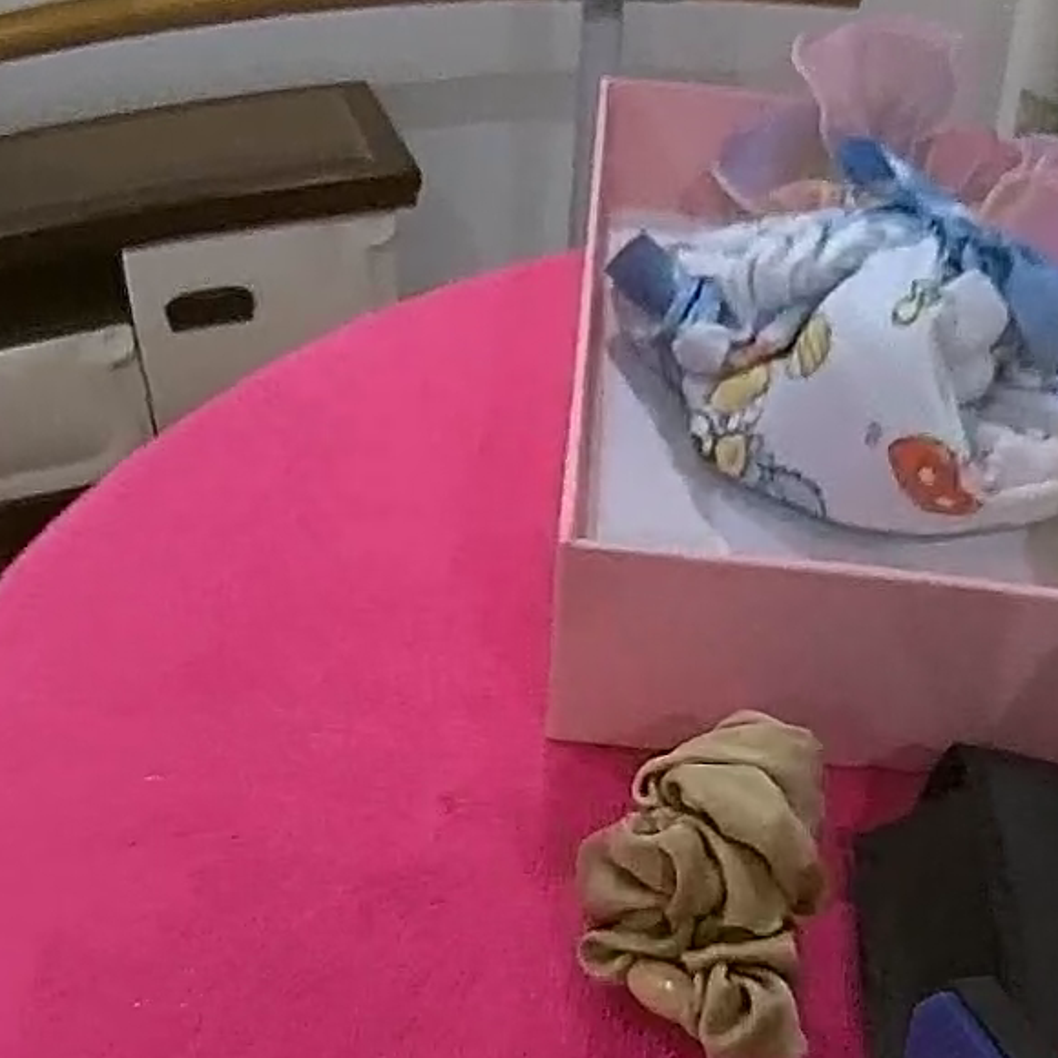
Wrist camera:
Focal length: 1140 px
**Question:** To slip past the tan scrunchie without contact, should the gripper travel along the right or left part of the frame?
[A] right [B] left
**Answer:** [B]

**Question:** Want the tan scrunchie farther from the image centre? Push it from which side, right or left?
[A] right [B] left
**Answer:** [B]

